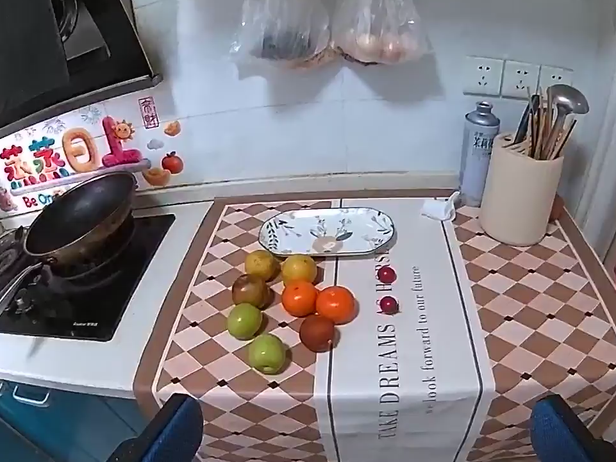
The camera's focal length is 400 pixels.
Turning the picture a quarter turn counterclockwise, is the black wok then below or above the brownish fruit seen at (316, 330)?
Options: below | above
below

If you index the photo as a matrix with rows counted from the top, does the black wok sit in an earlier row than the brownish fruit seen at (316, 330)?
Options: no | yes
yes

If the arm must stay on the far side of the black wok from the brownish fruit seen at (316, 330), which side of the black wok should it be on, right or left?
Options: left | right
left

